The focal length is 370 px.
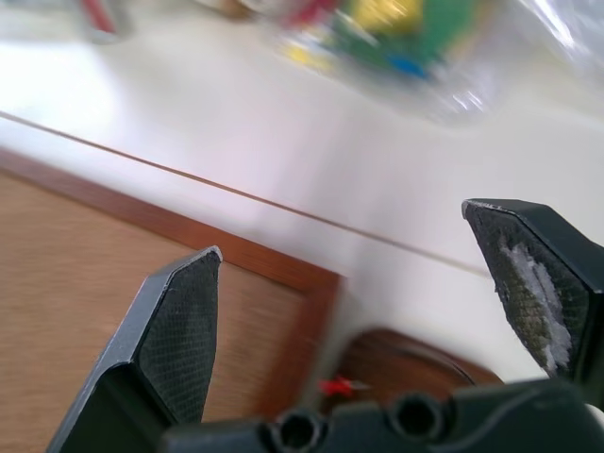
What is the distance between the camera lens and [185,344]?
0.076 meters

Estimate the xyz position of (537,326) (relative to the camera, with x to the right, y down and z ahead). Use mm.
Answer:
(47, 19, 72)

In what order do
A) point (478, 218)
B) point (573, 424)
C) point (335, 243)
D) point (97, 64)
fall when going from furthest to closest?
point (97, 64), point (335, 243), point (478, 218), point (573, 424)

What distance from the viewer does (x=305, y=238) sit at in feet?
0.745

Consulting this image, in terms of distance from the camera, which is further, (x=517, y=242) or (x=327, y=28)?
(x=327, y=28)

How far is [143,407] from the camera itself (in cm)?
6.3

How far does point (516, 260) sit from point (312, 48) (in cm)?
28.1

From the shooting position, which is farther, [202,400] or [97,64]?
[97,64]

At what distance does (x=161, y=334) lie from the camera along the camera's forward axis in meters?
0.067

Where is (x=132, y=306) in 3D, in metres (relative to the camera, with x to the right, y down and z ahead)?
(-0.031, 0.015, 0.070)

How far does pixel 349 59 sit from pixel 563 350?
281 millimetres

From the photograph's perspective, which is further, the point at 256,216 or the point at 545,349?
the point at 256,216

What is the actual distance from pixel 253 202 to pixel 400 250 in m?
0.098

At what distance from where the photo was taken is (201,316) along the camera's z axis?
0.086 metres

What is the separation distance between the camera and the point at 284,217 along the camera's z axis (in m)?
0.237

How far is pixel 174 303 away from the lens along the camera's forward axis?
0.074 m

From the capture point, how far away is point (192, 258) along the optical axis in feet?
0.292

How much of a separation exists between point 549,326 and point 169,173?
9.48 inches

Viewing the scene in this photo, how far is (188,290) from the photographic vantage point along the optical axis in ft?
0.267

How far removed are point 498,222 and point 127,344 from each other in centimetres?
7.8

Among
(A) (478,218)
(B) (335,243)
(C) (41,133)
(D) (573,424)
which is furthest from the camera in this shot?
(C) (41,133)

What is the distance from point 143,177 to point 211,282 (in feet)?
0.610

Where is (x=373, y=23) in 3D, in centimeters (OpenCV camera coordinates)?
(5.4, -14.7, 26.7)
